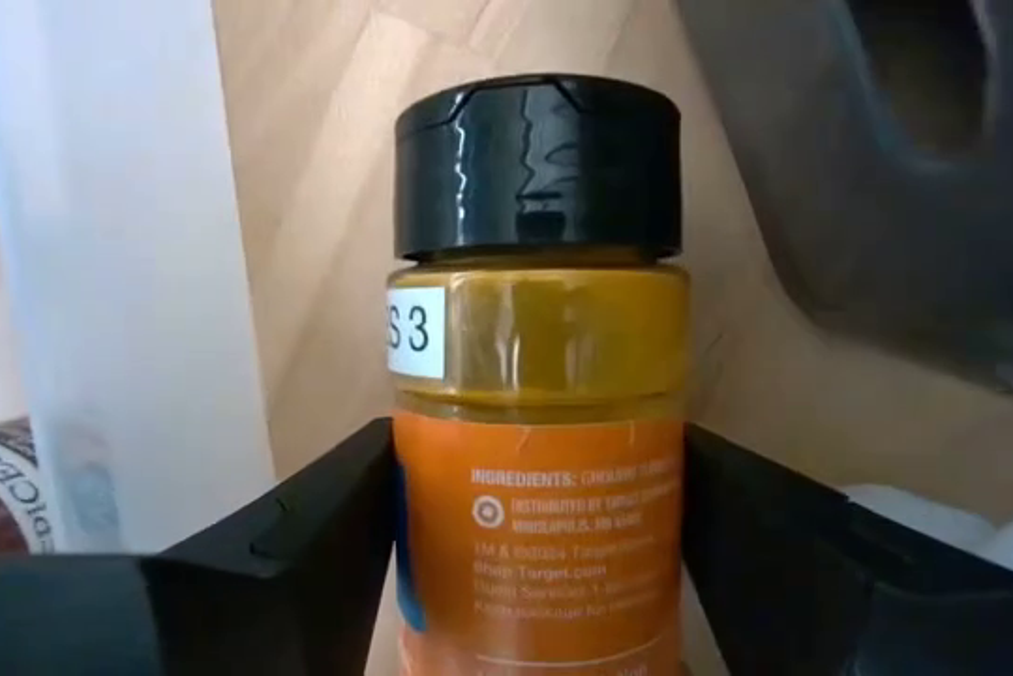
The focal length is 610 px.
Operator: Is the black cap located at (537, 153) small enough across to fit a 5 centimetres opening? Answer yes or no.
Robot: yes
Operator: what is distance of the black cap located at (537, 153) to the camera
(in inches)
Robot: 3.0 inches
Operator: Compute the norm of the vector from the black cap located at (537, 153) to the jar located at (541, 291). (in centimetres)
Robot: 1.7 centimetres
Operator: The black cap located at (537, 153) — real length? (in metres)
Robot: 0.039 metres
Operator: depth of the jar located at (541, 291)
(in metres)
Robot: 0.076 metres
